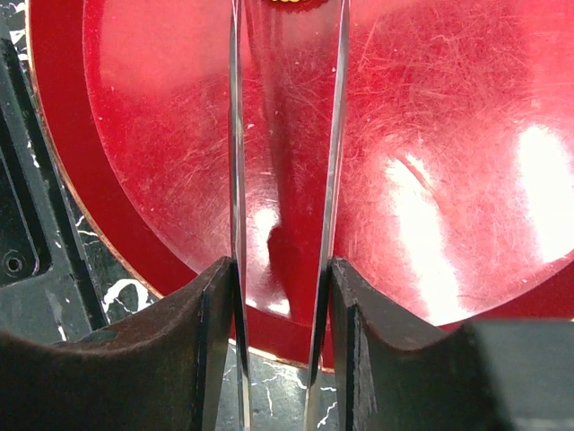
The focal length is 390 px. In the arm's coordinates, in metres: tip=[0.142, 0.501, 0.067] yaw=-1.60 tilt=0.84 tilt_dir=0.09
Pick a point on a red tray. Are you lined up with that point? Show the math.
Red tray: at (515, 93)
Where the gripper would land, going straight down: (294, 252)
Gap right in the image: about 0.101 m
Gap up in the image: about 0.072 m
Image right, in the arm's axes = (cos(yaw), sin(yaw)) = (cos(-1.60), sin(-1.60)) = (-0.029, -1.000)
Image up, in the arm's axes = (-sin(yaw), cos(yaw)) = (1.000, -0.029)
Move = gap right * image right + gap up * image up = 0.101 * (-0.029, -1.000) + 0.072 * (1.000, -0.029) = (0.069, -0.103) m
Target = tip + move = (0.142, 0.501) + (0.069, -0.103) = (0.211, 0.398) m
Length of the move = sqrt(0.069^2 + (-0.103)^2) = 0.124 m
Lined up (within 0.02 m)? 0.124 >= 0.02, so no
